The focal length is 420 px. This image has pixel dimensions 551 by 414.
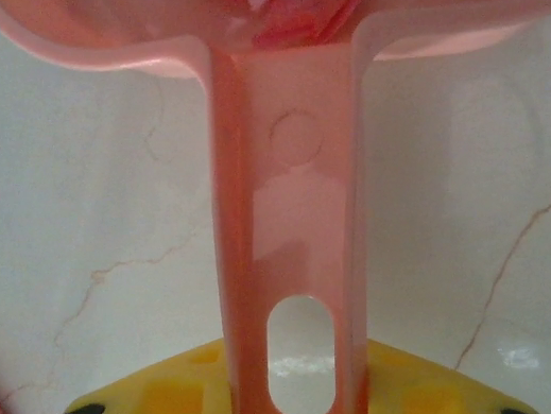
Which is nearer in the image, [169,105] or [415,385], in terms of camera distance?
[415,385]

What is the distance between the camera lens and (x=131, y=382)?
7.1 cm

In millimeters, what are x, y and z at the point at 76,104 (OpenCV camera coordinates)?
(-55, -29, 119)

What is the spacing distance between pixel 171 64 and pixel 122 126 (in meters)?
0.046

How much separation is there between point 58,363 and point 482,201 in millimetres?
136

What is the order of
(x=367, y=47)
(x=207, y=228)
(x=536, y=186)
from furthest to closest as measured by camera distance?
(x=207, y=228), (x=536, y=186), (x=367, y=47)

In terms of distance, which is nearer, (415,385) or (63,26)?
(415,385)

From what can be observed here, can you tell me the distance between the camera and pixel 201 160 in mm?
112

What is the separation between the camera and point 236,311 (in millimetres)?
74

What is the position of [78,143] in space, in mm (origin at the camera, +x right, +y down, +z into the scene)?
(-56, -18, 121)

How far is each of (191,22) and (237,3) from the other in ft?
0.042

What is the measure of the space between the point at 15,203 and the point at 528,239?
143 mm

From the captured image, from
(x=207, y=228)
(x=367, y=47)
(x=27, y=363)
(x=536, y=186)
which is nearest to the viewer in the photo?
(x=367, y=47)

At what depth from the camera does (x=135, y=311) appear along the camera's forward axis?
0.412 feet

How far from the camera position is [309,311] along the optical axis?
0.112 metres

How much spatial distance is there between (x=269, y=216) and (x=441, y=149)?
0.047m

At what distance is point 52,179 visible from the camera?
0.125 m

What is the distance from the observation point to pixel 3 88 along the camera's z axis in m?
0.124

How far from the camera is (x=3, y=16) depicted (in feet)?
0.273

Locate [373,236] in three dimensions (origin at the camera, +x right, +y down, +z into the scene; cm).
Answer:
(2.5, 0.7, 10.4)

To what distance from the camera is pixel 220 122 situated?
0.234 ft

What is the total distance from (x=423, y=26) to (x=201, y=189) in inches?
2.72

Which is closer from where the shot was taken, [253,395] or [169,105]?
[253,395]
